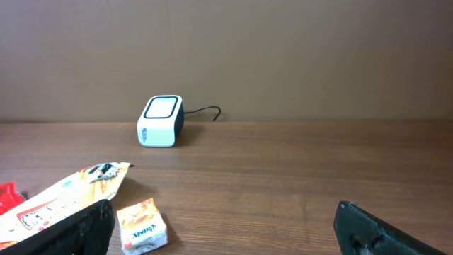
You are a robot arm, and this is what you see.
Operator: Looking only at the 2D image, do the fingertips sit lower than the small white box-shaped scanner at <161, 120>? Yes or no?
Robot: yes
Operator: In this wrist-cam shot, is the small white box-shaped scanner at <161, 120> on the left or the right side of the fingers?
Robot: left
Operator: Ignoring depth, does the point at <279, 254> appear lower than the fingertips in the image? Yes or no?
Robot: yes
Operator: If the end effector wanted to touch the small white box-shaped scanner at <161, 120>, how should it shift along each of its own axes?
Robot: left by 14.5 centimeters; down by 13.0 centimeters; forward by 40.1 centimeters
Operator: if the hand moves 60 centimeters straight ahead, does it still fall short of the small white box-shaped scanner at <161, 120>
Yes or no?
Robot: no
